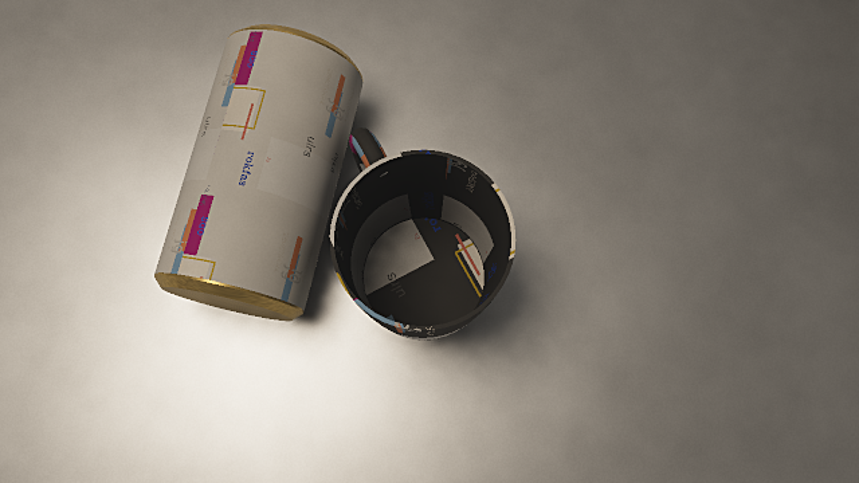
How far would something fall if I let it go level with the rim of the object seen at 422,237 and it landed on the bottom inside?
79 millimetres

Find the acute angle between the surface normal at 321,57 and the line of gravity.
34 deg

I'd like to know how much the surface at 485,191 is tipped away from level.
88 deg

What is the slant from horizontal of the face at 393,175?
88 deg

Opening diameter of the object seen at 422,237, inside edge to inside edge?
68 millimetres

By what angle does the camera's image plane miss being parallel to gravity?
77 deg

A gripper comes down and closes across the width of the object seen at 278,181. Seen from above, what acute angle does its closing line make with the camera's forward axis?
78 deg

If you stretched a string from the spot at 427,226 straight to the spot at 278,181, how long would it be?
86 millimetres

